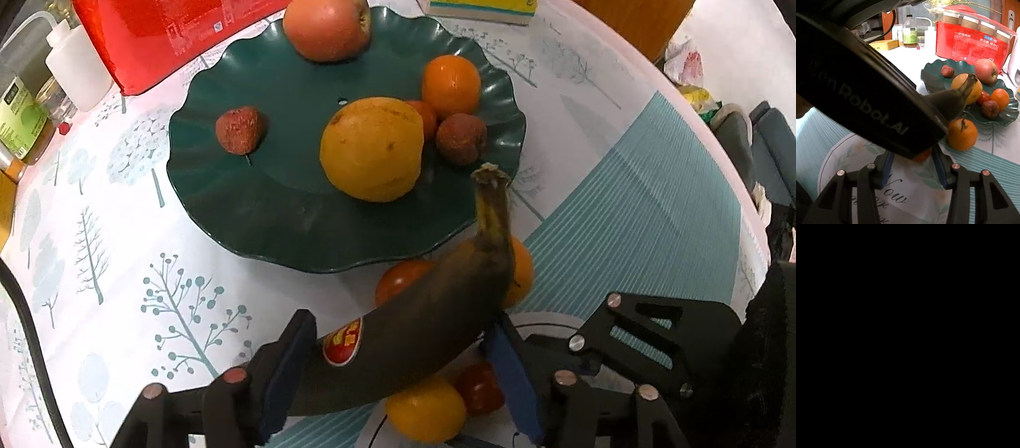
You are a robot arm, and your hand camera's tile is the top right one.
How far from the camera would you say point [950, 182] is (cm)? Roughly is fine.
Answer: It's roughly 6 cm from the lens.
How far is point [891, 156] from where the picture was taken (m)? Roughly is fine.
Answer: The depth is 0.10 m.
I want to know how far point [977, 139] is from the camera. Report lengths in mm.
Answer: Looks like 127 mm.
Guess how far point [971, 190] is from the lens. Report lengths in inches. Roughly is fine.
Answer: Maybe 3 in.
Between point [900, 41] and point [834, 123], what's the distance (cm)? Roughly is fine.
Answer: Around 56 cm, point to point.
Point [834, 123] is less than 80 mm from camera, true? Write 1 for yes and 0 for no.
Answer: 0
